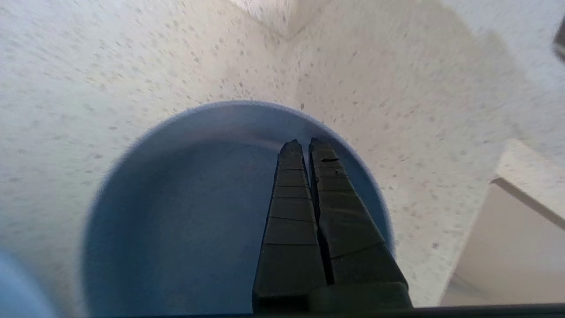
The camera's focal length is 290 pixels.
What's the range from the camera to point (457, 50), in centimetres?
Roughly 24.8 centimetres.

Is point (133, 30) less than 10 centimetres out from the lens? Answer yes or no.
No.

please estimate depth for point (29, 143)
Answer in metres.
Roughly 0.172 metres.

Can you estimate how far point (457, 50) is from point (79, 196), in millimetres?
Roughly 307 millimetres.

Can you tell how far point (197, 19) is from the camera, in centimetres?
Roughly 21.9 centimetres.

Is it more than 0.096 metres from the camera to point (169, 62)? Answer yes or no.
Yes.

